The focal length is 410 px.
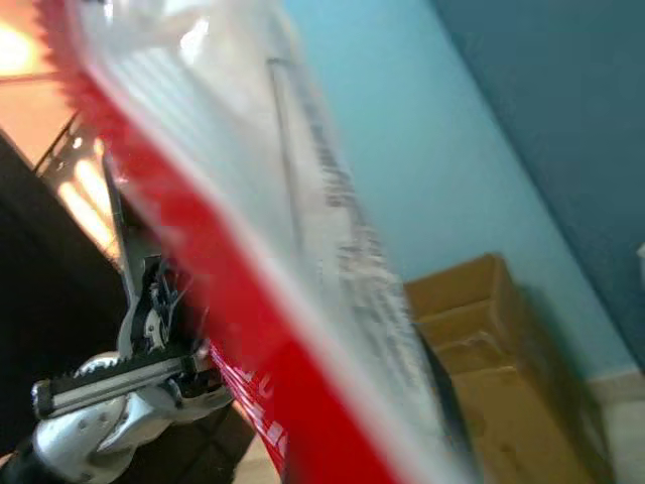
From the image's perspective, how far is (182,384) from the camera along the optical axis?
207 millimetres

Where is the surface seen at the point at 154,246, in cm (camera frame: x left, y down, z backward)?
(8.9, 0.5, -21.6)

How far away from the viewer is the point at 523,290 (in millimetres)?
879

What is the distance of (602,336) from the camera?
2.833 ft

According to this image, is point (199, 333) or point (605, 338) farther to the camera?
point (605, 338)

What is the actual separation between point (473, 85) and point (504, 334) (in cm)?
46.2

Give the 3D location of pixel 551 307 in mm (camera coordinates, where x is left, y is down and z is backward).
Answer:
(-492, 150, -875)

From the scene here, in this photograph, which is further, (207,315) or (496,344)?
(496,344)

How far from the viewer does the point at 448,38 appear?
759 mm

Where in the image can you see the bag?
(252, 202)

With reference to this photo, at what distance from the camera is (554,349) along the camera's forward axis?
84.3 cm

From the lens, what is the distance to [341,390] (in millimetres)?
108

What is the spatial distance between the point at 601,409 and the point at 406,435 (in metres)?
1.026

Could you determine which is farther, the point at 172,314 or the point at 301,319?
the point at 172,314

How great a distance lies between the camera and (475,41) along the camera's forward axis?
2.133ft

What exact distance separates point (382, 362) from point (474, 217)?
2.665 feet

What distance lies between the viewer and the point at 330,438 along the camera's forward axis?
11.0 cm

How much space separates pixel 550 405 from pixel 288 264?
75.1 cm
